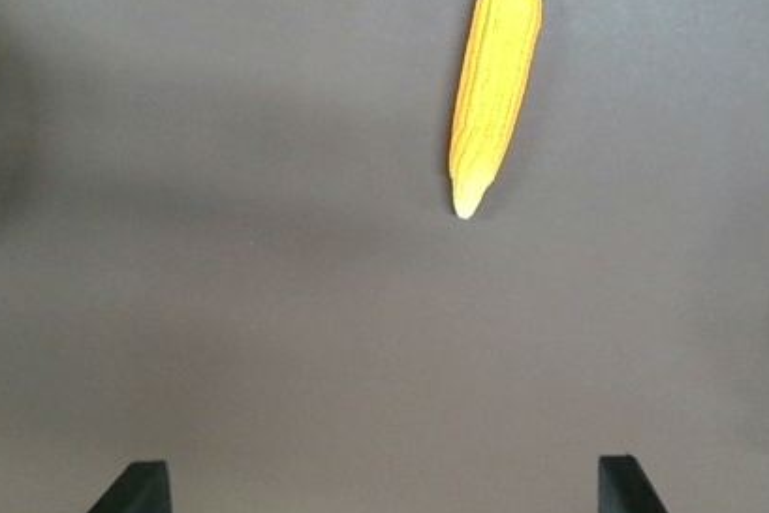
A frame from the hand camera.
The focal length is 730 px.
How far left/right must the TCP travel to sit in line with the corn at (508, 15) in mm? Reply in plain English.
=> Taken left-right from the claw, the corn is located 67 mm right.
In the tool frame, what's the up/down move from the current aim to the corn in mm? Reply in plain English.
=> The up/down offset of the corn from the tool axis, in the gripper's own frame, is 151 mm up.
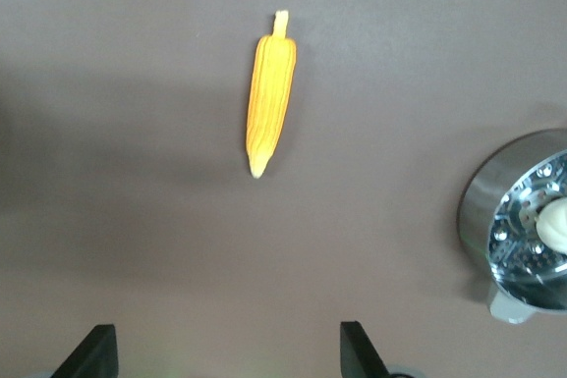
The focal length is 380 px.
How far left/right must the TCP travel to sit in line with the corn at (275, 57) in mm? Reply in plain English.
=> Taken left-right from the claw, the corn is located 38 mm right.
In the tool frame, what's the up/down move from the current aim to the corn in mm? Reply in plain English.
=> The up/down offset of the corn from the tool axis, in the gripper's own frame, is 182 mm up.
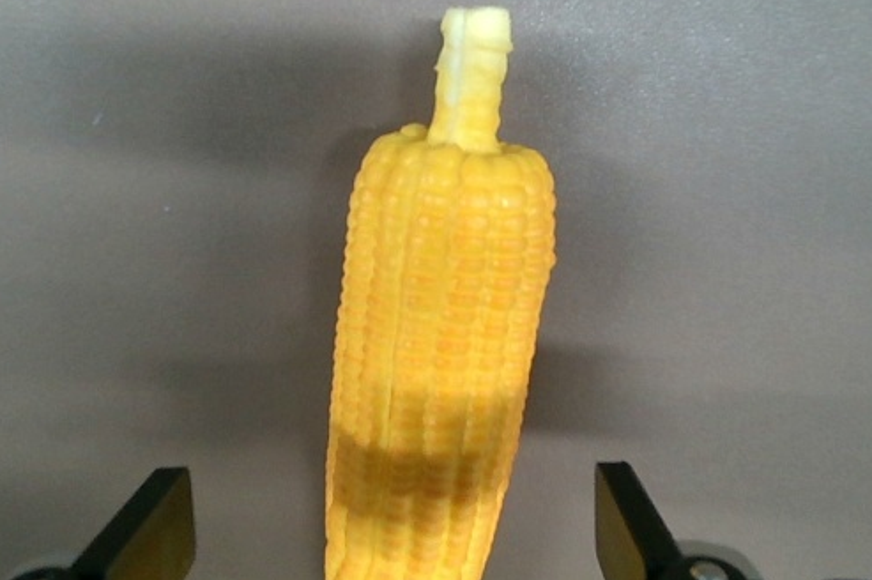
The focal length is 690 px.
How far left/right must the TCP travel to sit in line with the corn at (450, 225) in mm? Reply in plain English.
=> Taken left-right from the claw, the corn is located 13 mm right.
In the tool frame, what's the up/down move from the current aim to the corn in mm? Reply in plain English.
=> The up/down offset of the corn from the tool axis, in the gripper's own frame, is 61 mm up.
